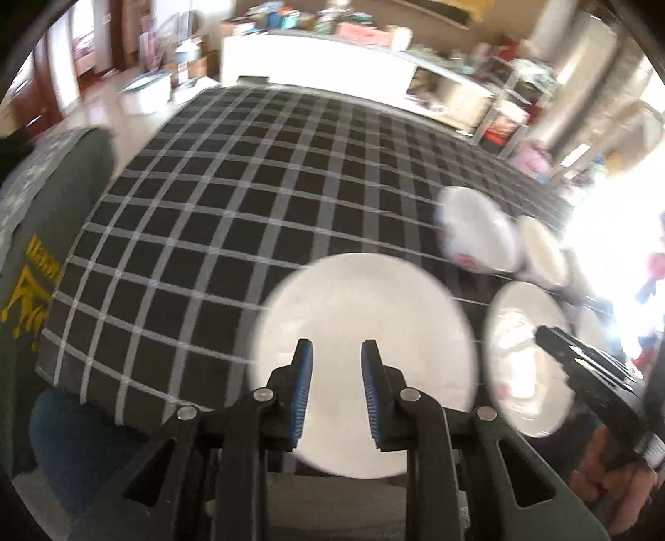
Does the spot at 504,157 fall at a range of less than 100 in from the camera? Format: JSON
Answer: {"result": true}
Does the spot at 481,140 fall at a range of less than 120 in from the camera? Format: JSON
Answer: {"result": true}
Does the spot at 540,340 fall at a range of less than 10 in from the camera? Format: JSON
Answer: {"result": true}
